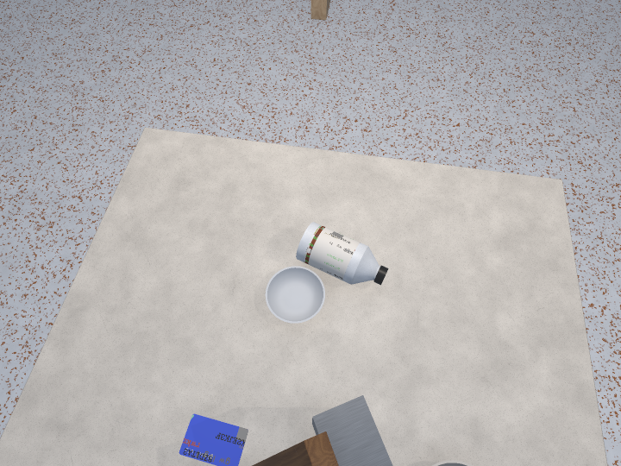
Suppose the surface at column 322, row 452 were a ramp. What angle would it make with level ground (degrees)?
28°

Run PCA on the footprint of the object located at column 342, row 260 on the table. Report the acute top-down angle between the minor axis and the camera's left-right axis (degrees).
63°

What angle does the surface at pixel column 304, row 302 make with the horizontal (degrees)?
1°

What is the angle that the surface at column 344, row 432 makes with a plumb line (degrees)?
90°

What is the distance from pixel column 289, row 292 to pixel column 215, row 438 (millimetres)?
240 millimetres

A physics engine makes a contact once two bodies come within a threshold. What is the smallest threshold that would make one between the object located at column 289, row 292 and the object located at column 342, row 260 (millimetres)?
6 millimetres

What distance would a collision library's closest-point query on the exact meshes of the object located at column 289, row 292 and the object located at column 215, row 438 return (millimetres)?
160 millimetres

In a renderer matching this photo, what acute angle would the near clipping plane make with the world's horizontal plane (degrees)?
28°

